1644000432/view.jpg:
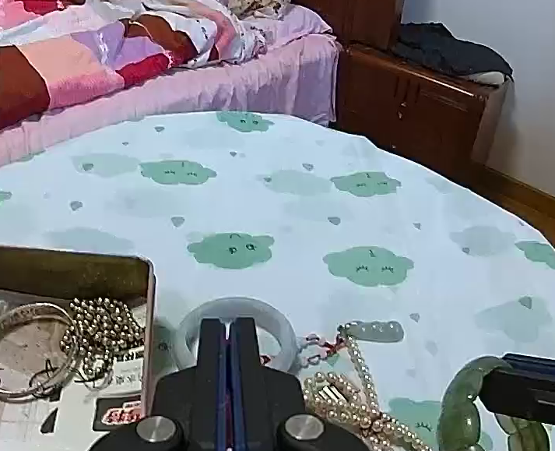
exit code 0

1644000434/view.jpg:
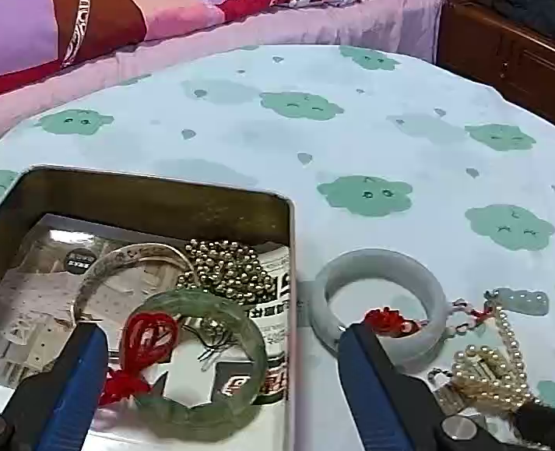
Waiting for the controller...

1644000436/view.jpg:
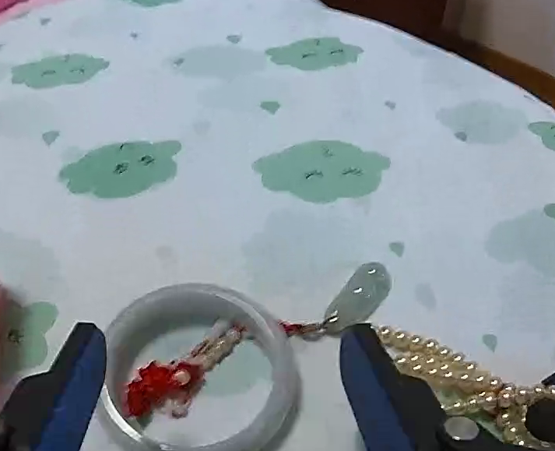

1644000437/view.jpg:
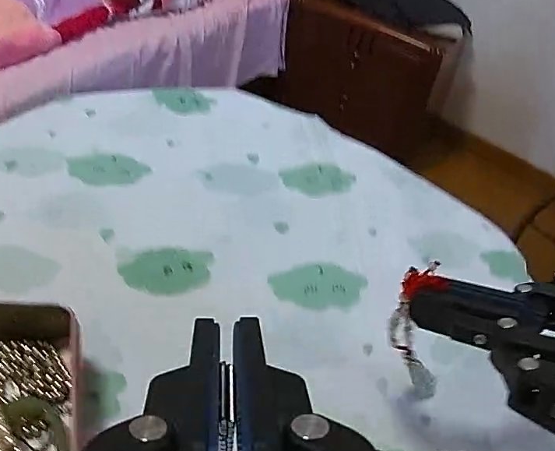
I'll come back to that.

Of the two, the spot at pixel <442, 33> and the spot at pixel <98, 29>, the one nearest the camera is the spot at pixel <98, 29>.
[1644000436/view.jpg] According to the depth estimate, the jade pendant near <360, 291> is 206 mm from the camera.
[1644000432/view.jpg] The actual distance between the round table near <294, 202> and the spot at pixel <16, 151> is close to 617 mm.
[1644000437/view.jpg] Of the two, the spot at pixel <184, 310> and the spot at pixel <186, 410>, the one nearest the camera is the spot at pixel <186, 410>.
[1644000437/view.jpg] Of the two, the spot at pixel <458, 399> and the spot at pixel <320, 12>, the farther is the spot at pixel <320, 12>.
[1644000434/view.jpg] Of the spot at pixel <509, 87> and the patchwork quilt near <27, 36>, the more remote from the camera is the spot at pixel <509, 87>.
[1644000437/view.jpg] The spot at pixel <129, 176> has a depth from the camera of 391 mm.
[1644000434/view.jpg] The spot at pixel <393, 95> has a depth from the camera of 435 mm.
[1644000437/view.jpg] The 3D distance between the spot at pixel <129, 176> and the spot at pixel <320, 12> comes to 1256 mm.
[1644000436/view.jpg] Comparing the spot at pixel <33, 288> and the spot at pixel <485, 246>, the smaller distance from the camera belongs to the spot at pixel <33, 288>.
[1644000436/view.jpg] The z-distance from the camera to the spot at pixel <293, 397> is 168 mm.
